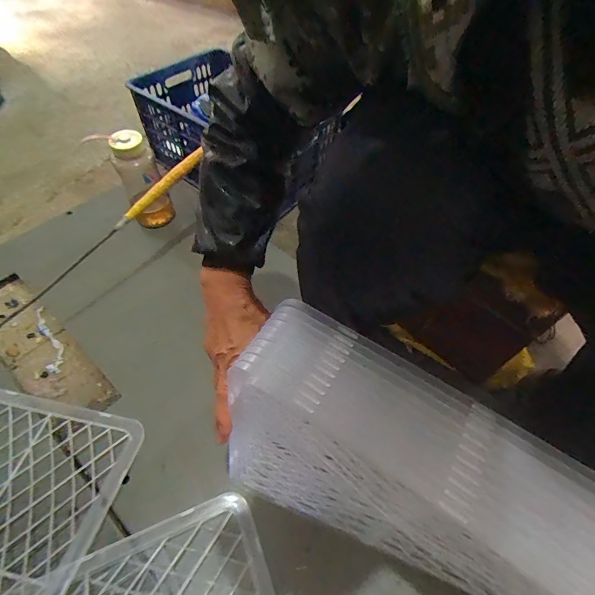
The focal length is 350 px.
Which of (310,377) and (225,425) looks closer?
(310,377)

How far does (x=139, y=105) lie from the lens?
834mm

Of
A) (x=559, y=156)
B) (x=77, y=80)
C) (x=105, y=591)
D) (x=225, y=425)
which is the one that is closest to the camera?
(x=559, y=156)

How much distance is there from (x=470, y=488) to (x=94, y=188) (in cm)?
101.5

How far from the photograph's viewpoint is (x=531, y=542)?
24.3 centimetres

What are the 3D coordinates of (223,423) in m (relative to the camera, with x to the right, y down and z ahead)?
(-0.082, 0.139, 0.383)

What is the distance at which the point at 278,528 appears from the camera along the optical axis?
19.02 inches

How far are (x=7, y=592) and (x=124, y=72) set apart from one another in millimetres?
1407

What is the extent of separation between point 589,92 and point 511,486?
25.8cm

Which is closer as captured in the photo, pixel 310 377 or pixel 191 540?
pixel 310 377

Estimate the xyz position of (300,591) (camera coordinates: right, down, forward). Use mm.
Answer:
(4, 375, 443)

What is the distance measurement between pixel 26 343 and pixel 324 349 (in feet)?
2.065

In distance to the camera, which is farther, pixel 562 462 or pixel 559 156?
pixel 562 462

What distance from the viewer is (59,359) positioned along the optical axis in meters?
0.636

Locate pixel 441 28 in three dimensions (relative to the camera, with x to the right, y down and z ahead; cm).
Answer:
(5.8, -10.8, 13.9)

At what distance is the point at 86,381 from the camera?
0.623 m

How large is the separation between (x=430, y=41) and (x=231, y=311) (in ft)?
1.013

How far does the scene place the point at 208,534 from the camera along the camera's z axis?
465 millimetres

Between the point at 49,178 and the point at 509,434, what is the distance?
1.089 m

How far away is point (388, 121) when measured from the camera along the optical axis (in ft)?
0.921

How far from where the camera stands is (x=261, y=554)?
0.460 meters

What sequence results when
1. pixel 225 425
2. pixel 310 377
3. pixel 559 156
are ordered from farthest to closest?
1. pixel 225 425
2. pixel 310 377
3. pixel 559 156

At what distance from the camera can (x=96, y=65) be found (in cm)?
120.8
